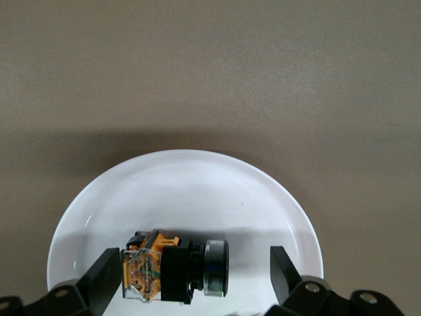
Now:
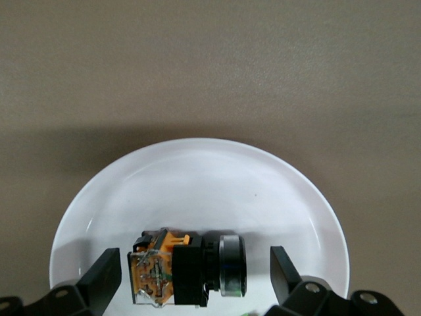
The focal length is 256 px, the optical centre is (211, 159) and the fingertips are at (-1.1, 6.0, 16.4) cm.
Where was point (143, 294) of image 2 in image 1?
[133, 289]
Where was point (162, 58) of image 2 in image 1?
[164, 75]
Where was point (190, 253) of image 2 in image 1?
[179, 254]
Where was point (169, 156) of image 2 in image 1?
[165, 164]
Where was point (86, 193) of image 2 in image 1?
[86, 193]
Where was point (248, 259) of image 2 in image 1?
[231, 263]
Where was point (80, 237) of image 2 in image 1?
[78, 233]
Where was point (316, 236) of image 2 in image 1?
[295, 244]
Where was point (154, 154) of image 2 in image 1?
[151, 161]
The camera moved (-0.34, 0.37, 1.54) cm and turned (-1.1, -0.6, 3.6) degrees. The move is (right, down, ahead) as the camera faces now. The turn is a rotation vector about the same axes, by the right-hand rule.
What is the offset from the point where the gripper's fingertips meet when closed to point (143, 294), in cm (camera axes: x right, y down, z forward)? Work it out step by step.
In image 1: (133, 289)
Lens distortion: small
Without the rotation = (133, 289) rotated by (1.1, 0.6, -3.6) degrees = (145, 287)
Shift in y = 287 − 294 = -7 px, too small to triangulate
Depth by eye ≈ 14.4 cm
Right of the camera = (x − centre x) × depth ÷ focal length = (143 − 211) × 14.4 ÷ 256 = -3.8 cm
Down from the camera = (y − centre y) × depth ÷ focal length = (294 − 159) × 14.4 ÷ 256 = 7.6 cm
Offset = (right, down, depth) − fingertips = (-3.8, 7.6, 14.4) − (-1.1, 6.0, 16.4) = (-2.7, 1.6, -2.0) cm
Is that point where the fingertips would close? maybe
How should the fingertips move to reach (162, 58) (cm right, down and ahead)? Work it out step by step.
In image 1: (164, 75)
Lens distortion: small
Without the rotation = (164, 75) rotated by (1.1, 0.6, -3.6) degrees = (161, 73)
Shift in y = 73 − 58 = 15 px
Pixels from centre = 73 − 159 = -86 px
Depth = (focal length × move down − pixels from centre × move ahead) ÷ shift = (256 × 0.37 − (-86) × 1.54) ÷ 15 = (94.72 − (-132.44)) ÷ 15 = 227.16 ÷ 15 = 15.1 cm
Right of the camera = (x − centre x) × depth ÷ focal length = (162 − 211) × 15.1 ÷ 256 = -2.9 cm
Down from the camera = (y − centre y) × depth ÷ focal length = (58 − 159) × 15.1 ÷ 256 = -6.0 cm
Offset = (right, down, depth) − fingertips = (-2.9, -6.0, 15.1) − (-1.1, 6.0, 16.4) = (-1.8, -12.0, -1.3) cm
Is that point where the fingertips would close? no
